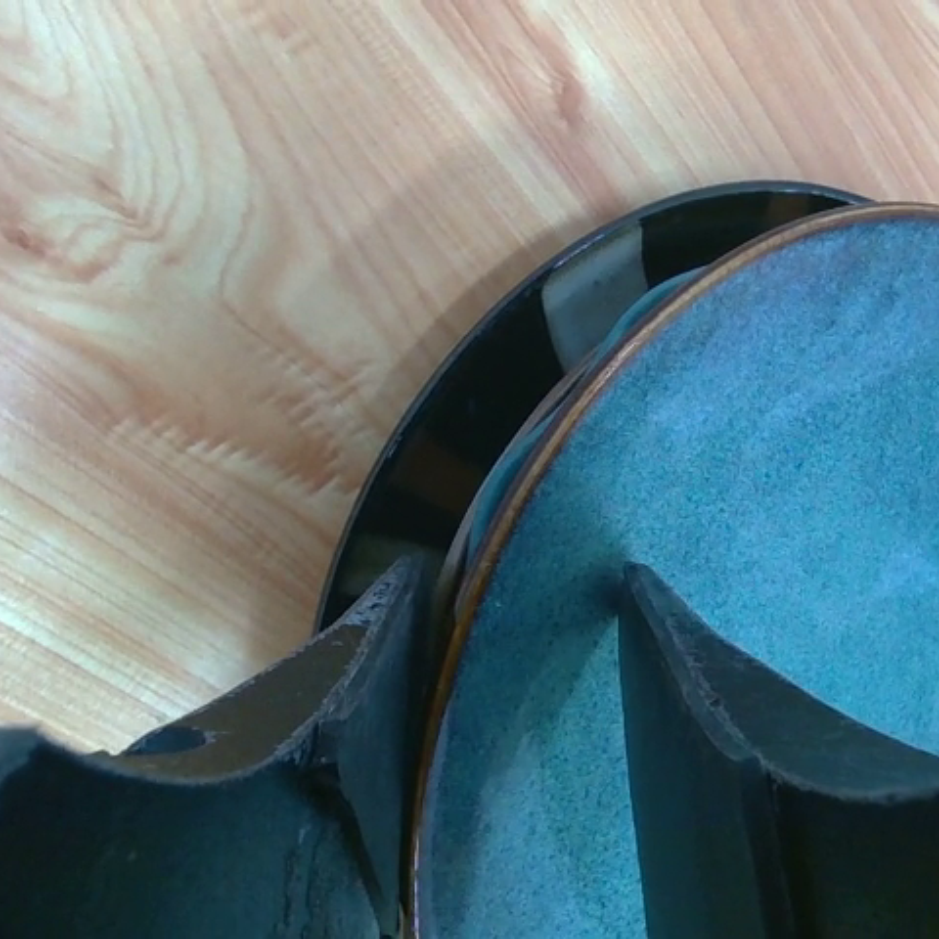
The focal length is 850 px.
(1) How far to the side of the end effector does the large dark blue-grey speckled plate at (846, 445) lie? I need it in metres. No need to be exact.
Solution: right 0.06 m
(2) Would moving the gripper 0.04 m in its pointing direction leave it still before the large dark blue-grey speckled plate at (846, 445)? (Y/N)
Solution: N
